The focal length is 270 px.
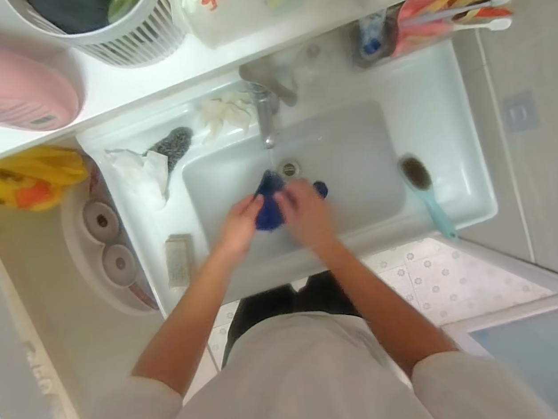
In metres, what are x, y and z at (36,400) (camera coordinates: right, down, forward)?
(-0.554, 0.435, 0.628)

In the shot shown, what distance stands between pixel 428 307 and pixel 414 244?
33.9 cm

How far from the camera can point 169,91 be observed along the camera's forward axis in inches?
21.90

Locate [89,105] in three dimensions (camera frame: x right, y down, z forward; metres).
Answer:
(-0.202, -0.112, 0.294)

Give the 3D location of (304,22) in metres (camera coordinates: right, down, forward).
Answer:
(0.025, -0.186, 0.274)

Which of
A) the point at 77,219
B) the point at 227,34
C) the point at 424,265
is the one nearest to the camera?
the point at 227,34

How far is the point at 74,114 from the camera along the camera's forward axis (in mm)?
285

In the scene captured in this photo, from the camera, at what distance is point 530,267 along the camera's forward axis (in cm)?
57.9

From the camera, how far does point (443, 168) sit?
24.94 inches

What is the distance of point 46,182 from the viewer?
58.5 cm

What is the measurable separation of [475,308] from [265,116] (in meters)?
1.495

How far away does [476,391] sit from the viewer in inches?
12.13

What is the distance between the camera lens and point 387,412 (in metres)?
0.269

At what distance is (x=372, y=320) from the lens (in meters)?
0.515

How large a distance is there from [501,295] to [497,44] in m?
1.285

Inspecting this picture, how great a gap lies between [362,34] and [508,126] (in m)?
0.329

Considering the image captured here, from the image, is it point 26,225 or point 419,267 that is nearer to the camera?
point 26,225

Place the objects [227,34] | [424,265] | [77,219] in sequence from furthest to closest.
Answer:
1. [424,265]
2. [77,219]
3. [227,34]

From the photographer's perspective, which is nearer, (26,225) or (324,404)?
(324,404)

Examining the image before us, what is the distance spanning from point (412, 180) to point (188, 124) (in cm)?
50.8

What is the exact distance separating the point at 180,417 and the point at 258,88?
48.6 cm

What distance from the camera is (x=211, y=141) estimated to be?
24.95 inches
